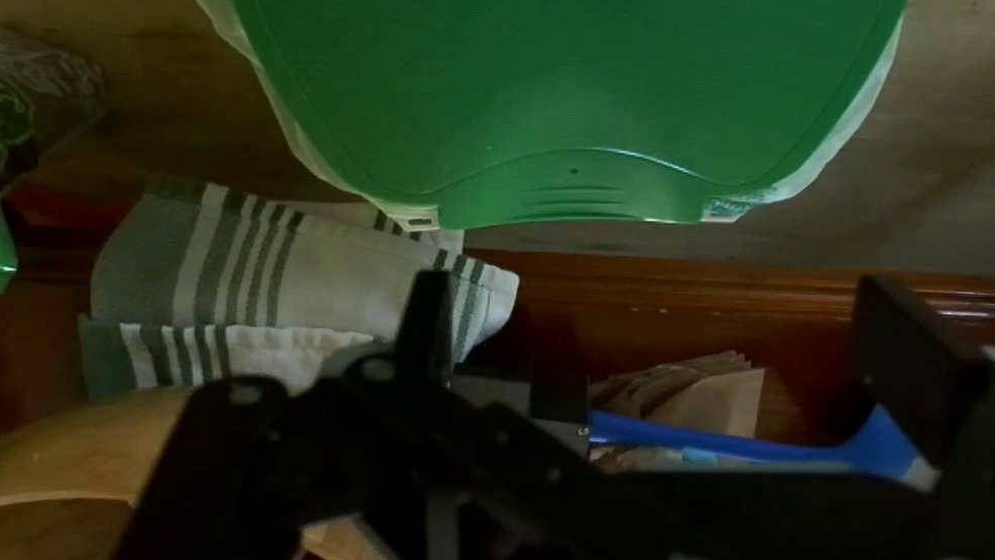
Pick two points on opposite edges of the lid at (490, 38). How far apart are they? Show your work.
Real span ≈ 24.6 cm
Endpoints: (248, 38), (888, 38)
Apparent span = 888 − 248 = 640 px
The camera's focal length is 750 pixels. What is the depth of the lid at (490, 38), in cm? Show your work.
Distance = focal length × real span / apparent span = 750 × 24.6 / 640 = 28.8 cm
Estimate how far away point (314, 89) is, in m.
0.291
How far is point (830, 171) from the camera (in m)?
0.585
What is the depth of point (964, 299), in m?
0.474
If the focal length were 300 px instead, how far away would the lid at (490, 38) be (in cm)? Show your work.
Distance = focal length × real span / apparent span = 300 × 24.6 / 640 = 11.5 cm
